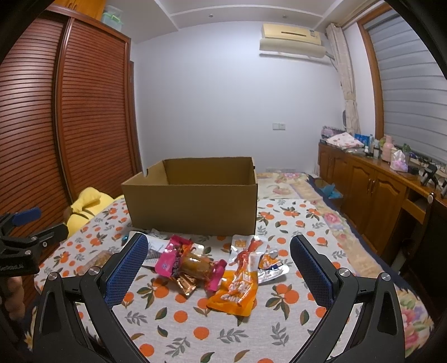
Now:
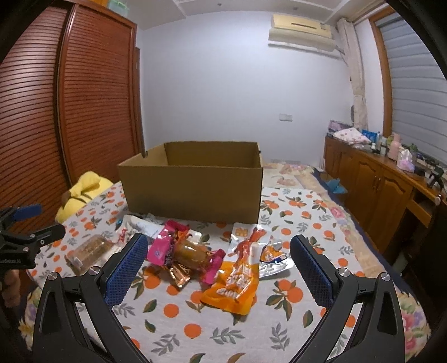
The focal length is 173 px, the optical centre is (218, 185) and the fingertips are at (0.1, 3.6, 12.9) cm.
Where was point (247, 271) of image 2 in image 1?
[247, 278]
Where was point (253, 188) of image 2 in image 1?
[249, 203]
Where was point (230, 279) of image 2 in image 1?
[232, 286]
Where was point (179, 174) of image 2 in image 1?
[180, 193]
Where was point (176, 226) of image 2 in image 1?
[180, 240]
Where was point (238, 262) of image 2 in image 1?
[238, 270]
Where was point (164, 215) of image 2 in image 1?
[168, 230]
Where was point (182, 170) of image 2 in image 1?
[183, 189]
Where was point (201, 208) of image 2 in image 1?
[202, 223]
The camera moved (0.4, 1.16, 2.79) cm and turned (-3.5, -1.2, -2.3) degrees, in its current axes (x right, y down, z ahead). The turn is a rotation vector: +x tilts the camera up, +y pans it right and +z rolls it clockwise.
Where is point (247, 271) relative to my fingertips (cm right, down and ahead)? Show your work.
In image 1: (247, 278)
Lens distortion: too large to triangulate
Depth: about 21.3 cm
Right of the camera: about 3.9 cm
Down from the camera: about 11.9 cm
From the fingertips = (right, down, depth) - fingertips = (3.9, 11.9, 21.3) - (0.1, 3.6, 12.9) = (3.8, 8.3, 8.4) cm
Would closing now pinch that exact spot? no
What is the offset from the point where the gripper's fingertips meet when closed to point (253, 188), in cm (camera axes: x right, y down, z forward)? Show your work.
In image 1: (249, 203)
Lens distortion: small
Without the rotation = (249, 203) rotated by (3.5, 1.2, 2.3) degrees = (252, 194)
Disparity in y = 194 - 188 = 6 px, too small to triangulate
Depth: about 29.6 cm
Right of the camera = (x - centre x) * depth / focal length = (253 - 218) * 29.6 / 173 = 6.0 cm
Down from the camera = (y - centre y) * depth / focal length = (188 - 185) * 29.6 / 173 = 0.5 cm
From the fingertips = (right, down, depth) - fingertips = (6.0, 0.5, 29.6) - (0.1, 3.6, 12.9) = (5.9, -3.1, 16.7) cm
Would closing now pinch that exact spot? no
